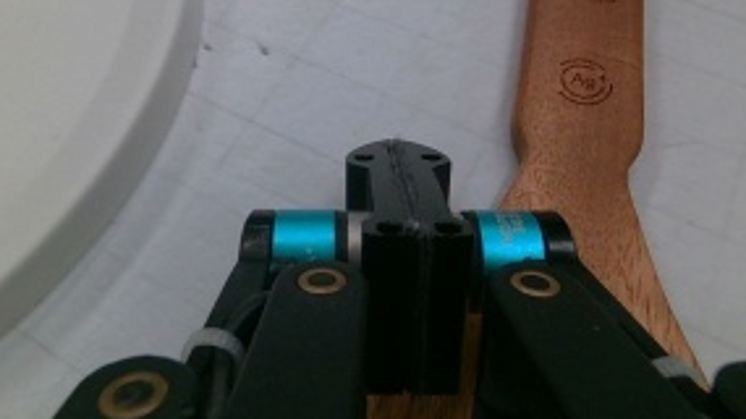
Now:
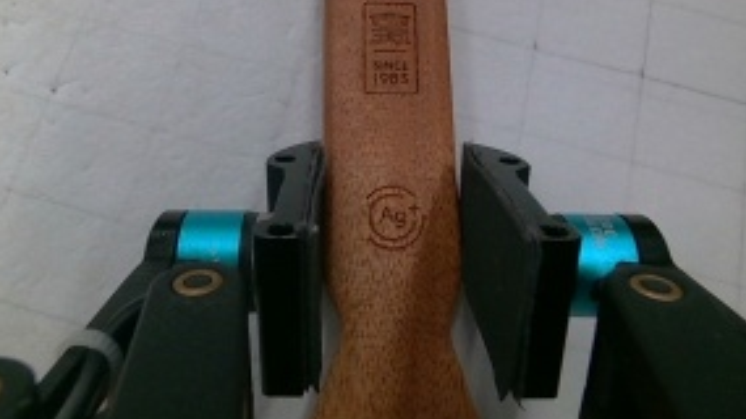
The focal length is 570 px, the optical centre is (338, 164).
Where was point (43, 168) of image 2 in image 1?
[326, 48]
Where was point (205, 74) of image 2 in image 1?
[468, 5]
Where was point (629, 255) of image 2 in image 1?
on the gripper
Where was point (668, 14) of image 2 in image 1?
out of view
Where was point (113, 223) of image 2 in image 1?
[379, 96]
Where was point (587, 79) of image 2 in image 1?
out of view
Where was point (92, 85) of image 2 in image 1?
out of view
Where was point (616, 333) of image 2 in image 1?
on the gripper
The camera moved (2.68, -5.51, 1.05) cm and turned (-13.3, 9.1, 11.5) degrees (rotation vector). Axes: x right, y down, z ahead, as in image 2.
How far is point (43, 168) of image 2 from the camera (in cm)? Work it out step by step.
Same point in image 1: (326, 48)
Lens distortion: small
Without the rotation = (326, 48) rotated by (13.3, -9.1, -11.5) degrees = (190, -88)
Disparity in y = -88 - 168 = -256 px
Pixels from centre = -88 - 164 = -252 px
Depth = (focal length * move down - pixels from centre * move ahead) / disparity = (570 * (-5.51) - (-252) * 1.05) / (-256) = (-3140.7 - (-264.6)) / (-256) = -2876.1 / (-256) = 11.2 cm
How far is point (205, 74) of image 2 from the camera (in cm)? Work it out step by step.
Same point in image 1: (468, 5)
Lens distortion: small
Without the rotation = (468, 5) rotated by (13.3, -9.1, -11.5) degrees = (333, -161)
Disparity in y = -161 - 74 = -235 px
Pixels from centre = -161 - 164 = -325 px
Depth = (focal length * move down - pixels from centre * move ahead) / disparity = (570 * (-5.51) - (-325) * 1.05) / (-235) = (-3140.7 - (-341.25)) / (-235) = -2799.45 / (-235) = 11.9 cm
